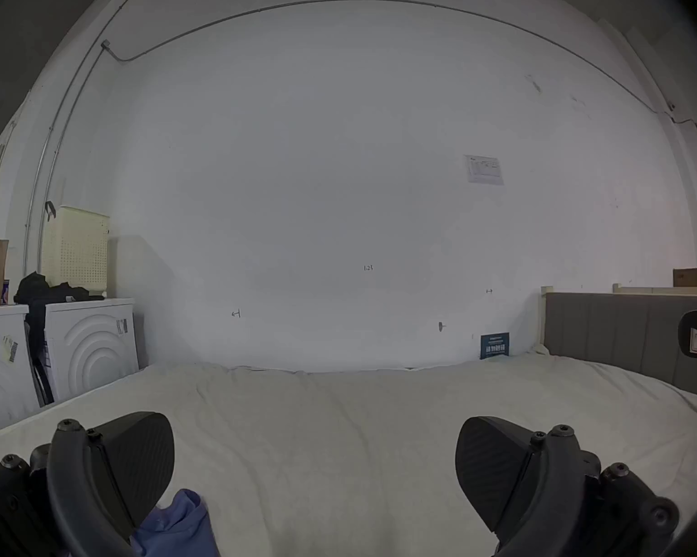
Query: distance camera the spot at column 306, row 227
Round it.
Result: 118 cm.
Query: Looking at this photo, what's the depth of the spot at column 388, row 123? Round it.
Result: 120 cm.
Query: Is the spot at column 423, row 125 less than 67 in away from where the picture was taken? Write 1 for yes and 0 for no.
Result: 1
